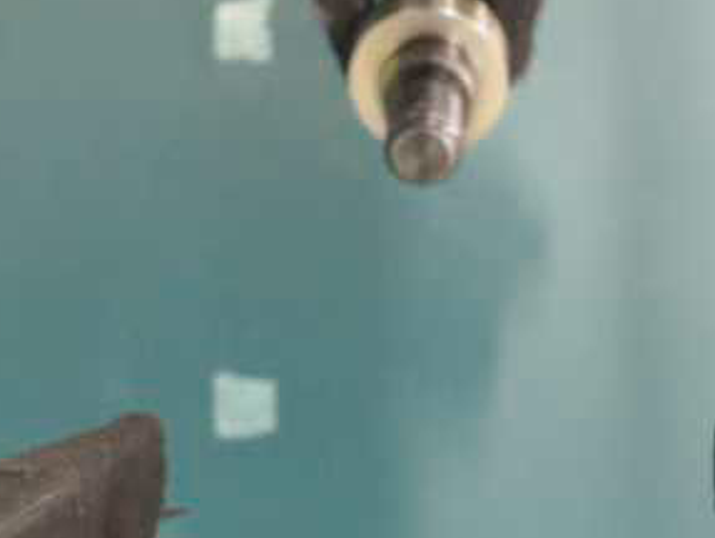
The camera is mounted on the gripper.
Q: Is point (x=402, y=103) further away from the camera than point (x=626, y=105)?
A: No
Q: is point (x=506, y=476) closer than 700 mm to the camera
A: Yes
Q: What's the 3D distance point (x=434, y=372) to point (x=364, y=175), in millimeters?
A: 40
